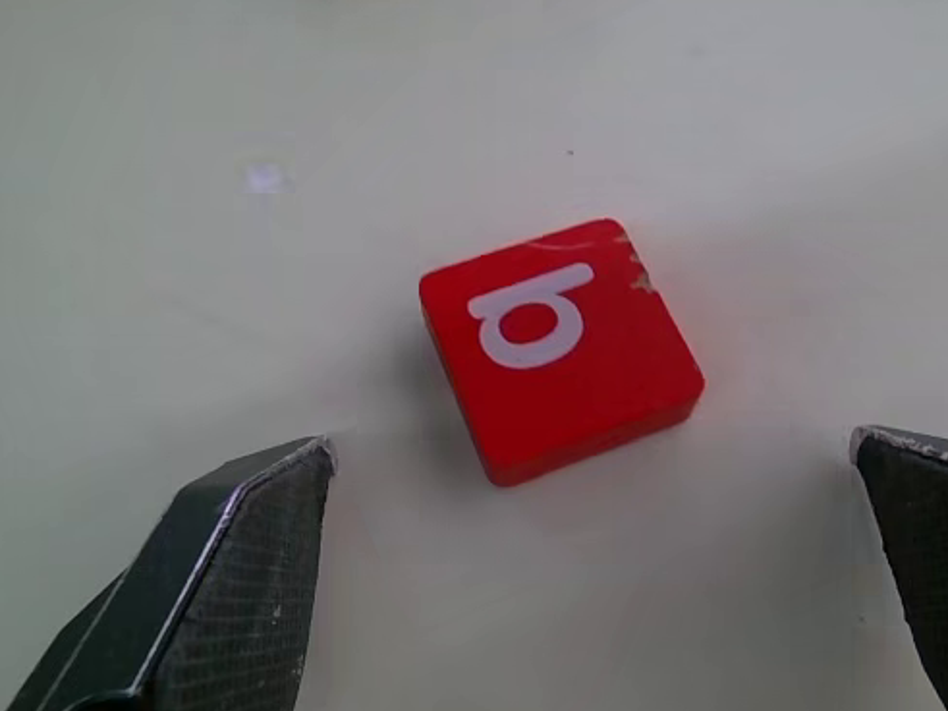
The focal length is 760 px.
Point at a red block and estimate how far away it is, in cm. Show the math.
Position in the image: (566, 356)
Opposite edges: (455, 385), (664, 305)
Apparent size = √((664 − 455)² + (385 − 305)²) = 224 px
Actual size ≈ 3.0 cm
Distance from the camera = focal length × actual size ÷ apparent size = 760 × 3.0 ÷ 224 = 10.2 cm
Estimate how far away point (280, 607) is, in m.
0.08
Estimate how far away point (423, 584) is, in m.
0.10
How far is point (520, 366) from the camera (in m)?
0.10
